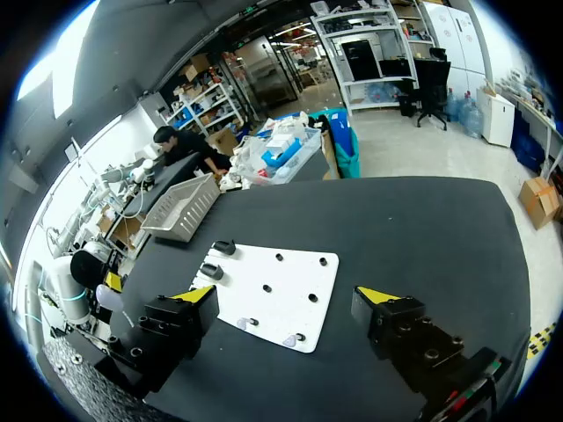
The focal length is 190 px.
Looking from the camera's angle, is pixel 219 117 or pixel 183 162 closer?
pixel 183 162

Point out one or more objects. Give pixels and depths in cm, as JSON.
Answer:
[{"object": "board", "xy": [290, 273], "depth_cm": 29.6}]

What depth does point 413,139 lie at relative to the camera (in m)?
1.577

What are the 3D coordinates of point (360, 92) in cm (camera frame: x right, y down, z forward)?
(121.0, -208.0, 230.6)

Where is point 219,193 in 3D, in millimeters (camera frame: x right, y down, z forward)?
(-231, -95, 617)

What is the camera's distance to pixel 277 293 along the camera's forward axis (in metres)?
0.282

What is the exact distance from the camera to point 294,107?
377.1cm

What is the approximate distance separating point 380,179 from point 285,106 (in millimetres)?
4689

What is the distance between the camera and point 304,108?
11.221 ft

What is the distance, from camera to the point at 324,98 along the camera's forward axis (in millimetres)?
3474

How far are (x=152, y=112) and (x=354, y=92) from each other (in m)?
4.822

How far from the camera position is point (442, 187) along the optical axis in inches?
10.82

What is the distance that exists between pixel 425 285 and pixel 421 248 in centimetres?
6.2

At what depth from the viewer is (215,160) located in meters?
1.852

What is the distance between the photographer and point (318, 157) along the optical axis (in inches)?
31.68

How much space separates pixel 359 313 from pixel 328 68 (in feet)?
17.871

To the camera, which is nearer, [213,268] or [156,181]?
[213,268]
